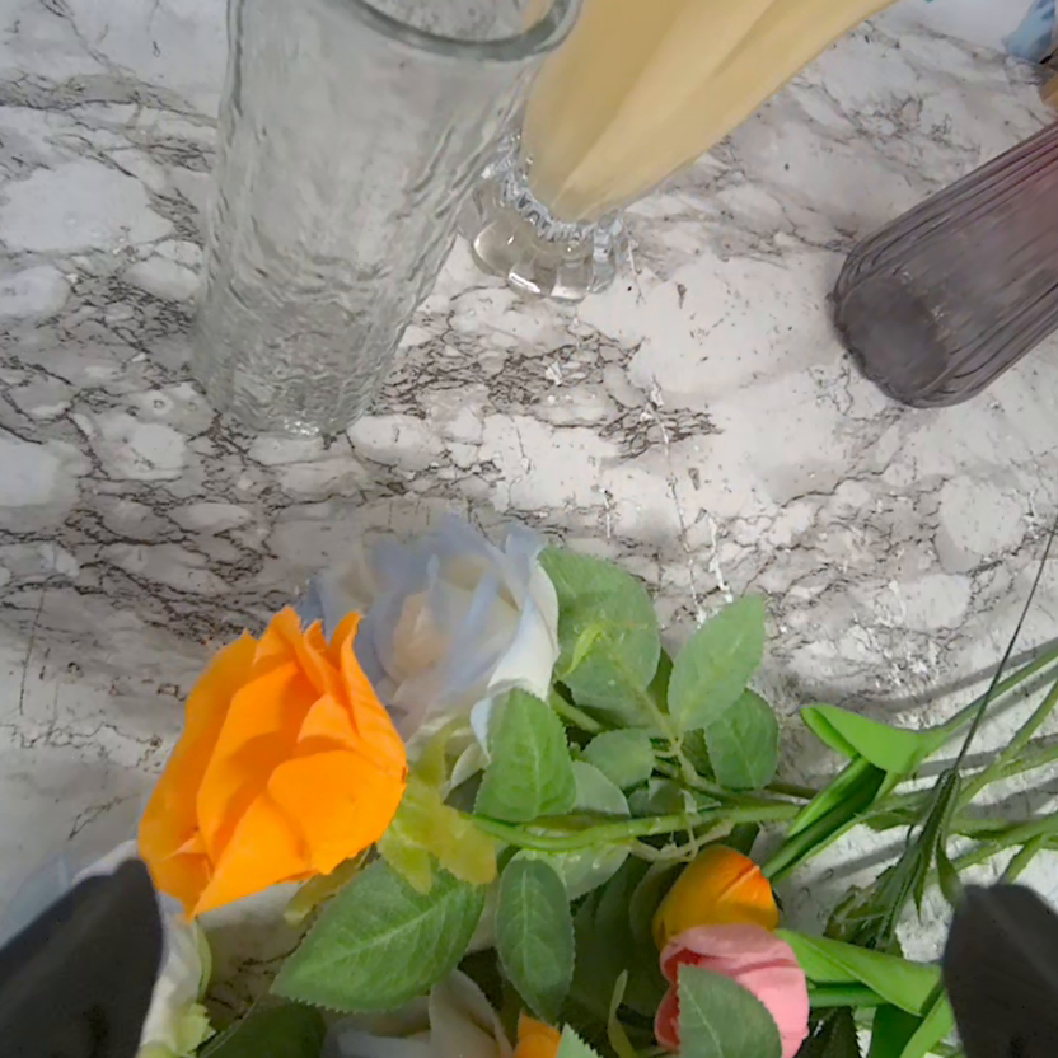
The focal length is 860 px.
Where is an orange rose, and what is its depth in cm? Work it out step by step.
Location: (284, 761)
Edge pixels: (154, 793), (387, 713)
Size in the image = sqrt((387 - 154)^2 + (793 - 713)^2) = 246 px
Real size: about 5.4 cm
Distance = focal length * real size / size in the image = 860 * 5.4 / 246 = 18.9 cm
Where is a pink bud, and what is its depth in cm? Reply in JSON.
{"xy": [729, 964], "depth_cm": 23.8}
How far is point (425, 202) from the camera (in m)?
0.221
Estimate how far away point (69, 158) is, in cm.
34.1
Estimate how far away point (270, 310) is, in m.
0.258
